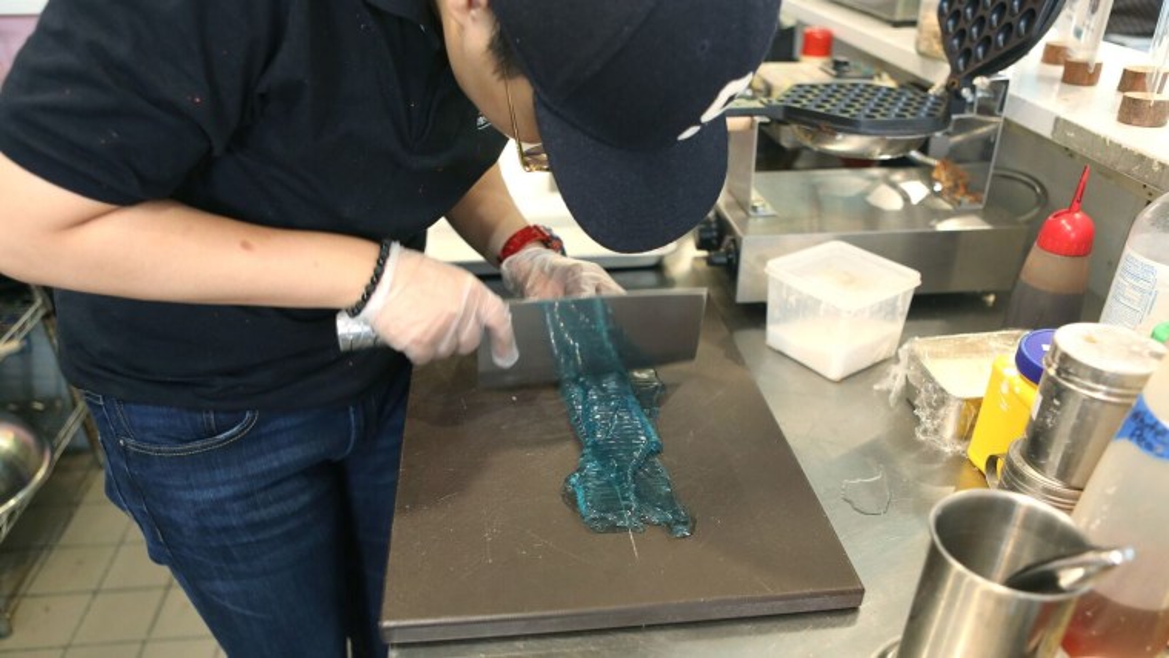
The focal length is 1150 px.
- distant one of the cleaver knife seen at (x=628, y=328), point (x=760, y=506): the cleaver knife seen at (x=628, y=328)
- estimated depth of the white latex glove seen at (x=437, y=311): 43 inches
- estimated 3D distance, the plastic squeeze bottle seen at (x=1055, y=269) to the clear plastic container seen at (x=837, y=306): 9 inches
